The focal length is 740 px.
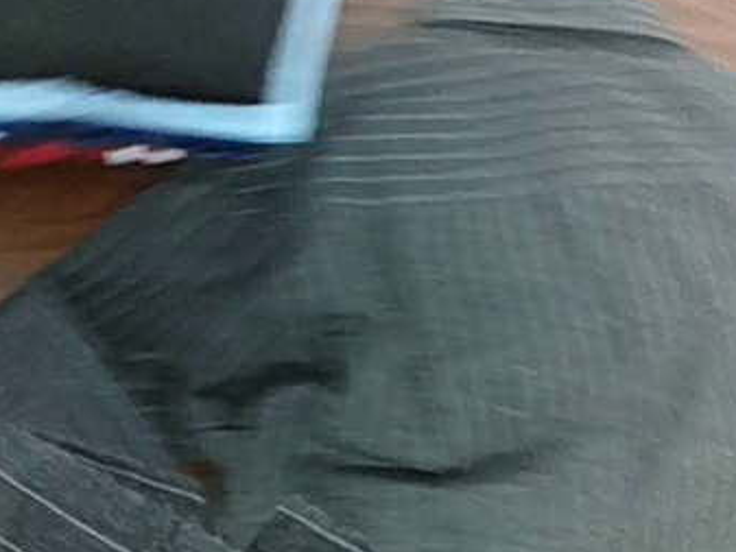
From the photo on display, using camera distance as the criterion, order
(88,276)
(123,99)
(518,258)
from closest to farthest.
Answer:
(123,99)
(88,276)
(518,258)

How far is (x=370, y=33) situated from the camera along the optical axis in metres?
0.401

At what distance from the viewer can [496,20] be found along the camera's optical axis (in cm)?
39.6

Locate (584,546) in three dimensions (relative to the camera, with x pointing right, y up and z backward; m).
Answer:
(0.091, -0.116, -0.290)

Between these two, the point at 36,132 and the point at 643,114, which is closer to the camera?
the point at 36,132

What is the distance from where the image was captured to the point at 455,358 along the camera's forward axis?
322 millimetres

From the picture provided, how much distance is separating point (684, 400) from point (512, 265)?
0.106 meters

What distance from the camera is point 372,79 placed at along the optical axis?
0.369 metres

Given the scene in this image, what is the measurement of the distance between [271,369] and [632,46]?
0.278m

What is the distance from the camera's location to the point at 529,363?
32.7cm

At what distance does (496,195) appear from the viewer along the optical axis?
358 mm

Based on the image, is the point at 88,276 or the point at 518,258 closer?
the point at 88,276

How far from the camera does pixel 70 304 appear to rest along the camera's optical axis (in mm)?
310

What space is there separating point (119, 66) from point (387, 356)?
163 millimetres

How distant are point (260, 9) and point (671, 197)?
23.2cm

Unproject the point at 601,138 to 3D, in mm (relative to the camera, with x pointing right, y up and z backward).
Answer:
(123, 75, -375)

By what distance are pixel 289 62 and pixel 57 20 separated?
0.323 feet

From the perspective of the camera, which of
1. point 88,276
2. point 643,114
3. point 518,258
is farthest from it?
point 643,114

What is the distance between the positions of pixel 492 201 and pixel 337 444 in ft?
0.467

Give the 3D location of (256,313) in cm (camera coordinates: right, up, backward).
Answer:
(-4.7, -1.5, -30.8)

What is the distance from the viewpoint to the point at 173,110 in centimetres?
28.9

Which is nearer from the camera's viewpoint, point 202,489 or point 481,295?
point 202,489

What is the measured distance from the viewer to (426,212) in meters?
0.348
